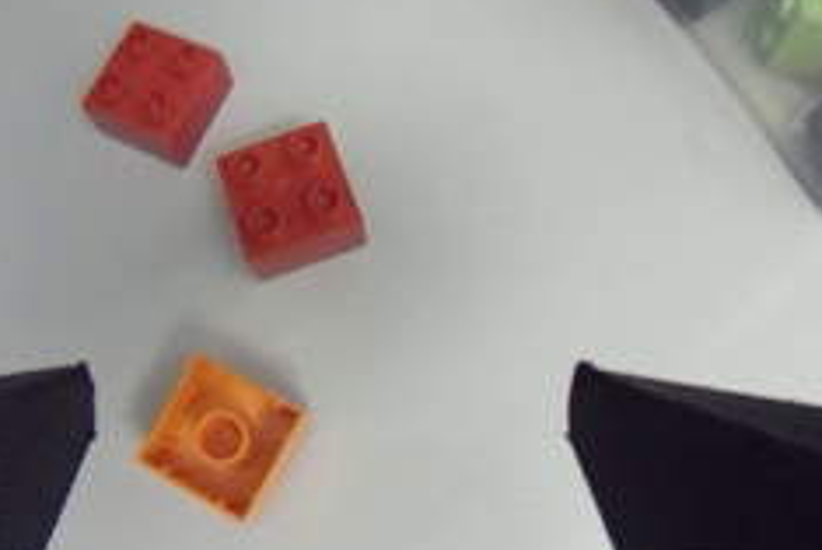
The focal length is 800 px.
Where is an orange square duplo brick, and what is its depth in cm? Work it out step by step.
Position in the image: (225, 432)
Opposite edges: (161, 401), (278, 471)
Apparent size = √((278 - 161)² + (471 - 401)²) = 136 px
Actual size ≈ 3.3 cm
Distance = focal length · actual size / apparent size = 800 · 3.3 / 136 = 19.4 cm
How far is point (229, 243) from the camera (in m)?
0.224
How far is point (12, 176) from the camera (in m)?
0.237
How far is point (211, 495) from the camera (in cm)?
18.1
